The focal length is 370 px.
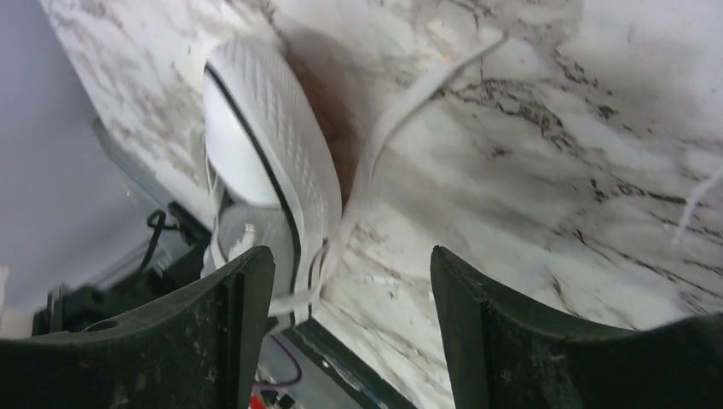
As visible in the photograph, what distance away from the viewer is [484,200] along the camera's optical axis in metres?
0.152

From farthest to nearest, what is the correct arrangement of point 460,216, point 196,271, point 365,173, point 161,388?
1. point 196,271
2. point 365,173
3. point 460,216
4. point 161,388

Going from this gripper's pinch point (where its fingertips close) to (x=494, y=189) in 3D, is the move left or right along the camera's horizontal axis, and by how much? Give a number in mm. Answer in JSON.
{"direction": "right", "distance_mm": 57}

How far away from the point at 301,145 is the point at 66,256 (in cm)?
68.0

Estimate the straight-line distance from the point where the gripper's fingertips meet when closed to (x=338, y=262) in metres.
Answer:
0.126

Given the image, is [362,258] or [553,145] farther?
[362,258]

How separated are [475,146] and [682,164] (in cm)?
6.1

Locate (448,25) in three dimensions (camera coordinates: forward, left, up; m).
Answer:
(0.120, -0.028, 0.059)

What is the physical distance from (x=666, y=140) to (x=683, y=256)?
40 mm

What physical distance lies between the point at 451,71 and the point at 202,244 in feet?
1.344

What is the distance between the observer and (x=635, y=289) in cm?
13.0

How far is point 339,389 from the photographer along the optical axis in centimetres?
47.9

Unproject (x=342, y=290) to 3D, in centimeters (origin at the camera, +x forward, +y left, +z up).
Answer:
(29.8, 1.7, -6.8)

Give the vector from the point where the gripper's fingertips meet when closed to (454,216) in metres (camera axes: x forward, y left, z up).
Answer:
(0.019, -0.046, 0.015)

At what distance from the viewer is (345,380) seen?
0.421 metres

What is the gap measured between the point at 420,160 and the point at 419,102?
0.027 meters

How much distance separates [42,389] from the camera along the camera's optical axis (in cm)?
4.7

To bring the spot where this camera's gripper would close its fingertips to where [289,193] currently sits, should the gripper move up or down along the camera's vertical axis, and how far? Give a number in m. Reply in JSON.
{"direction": "up", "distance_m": 0.024}

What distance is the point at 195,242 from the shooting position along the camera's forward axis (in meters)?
0.466

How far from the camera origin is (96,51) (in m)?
0.351

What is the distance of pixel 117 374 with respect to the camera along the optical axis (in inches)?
2.22

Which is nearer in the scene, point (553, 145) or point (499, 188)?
point (553, 145)

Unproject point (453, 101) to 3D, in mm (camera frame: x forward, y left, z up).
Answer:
(135, -33, 38)

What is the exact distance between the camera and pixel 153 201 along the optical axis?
0.548 meters

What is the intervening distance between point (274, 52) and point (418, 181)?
0.082 m

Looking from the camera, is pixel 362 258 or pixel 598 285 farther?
pixel 362 258

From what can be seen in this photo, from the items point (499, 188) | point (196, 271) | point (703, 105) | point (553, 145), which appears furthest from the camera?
point (196, 271)
